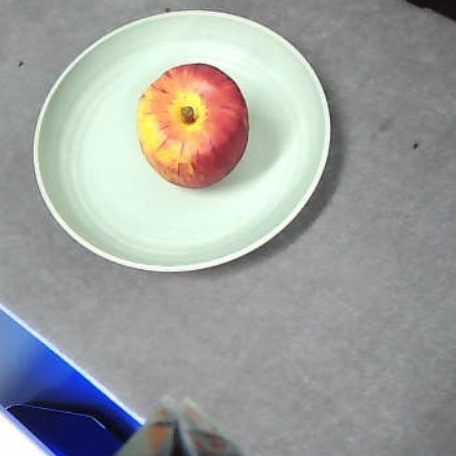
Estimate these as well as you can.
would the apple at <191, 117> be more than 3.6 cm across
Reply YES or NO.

YES.

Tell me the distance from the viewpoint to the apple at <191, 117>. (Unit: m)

Depth: 0.355 m.

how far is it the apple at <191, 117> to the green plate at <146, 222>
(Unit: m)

0.081 m or so.

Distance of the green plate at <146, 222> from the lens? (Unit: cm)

Approximately 40.4 cm.

